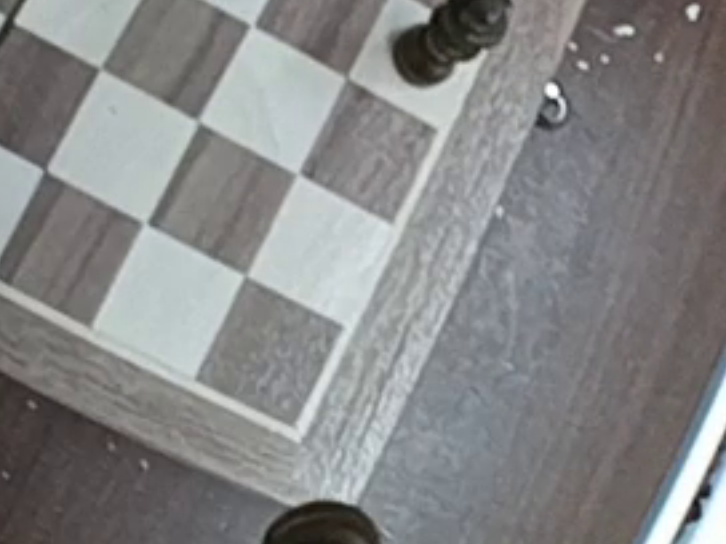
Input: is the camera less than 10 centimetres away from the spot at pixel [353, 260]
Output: nope
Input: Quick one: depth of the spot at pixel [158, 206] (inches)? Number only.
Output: 9.0
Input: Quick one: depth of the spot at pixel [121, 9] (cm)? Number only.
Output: 22.7
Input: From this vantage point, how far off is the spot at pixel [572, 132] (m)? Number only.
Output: 0.289
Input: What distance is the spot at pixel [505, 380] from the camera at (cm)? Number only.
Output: 28.2
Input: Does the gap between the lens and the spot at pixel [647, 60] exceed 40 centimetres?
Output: nope
